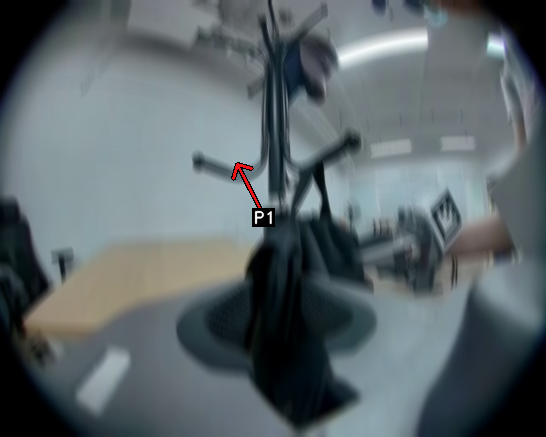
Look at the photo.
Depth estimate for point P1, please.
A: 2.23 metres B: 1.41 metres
B: 1.41 metres

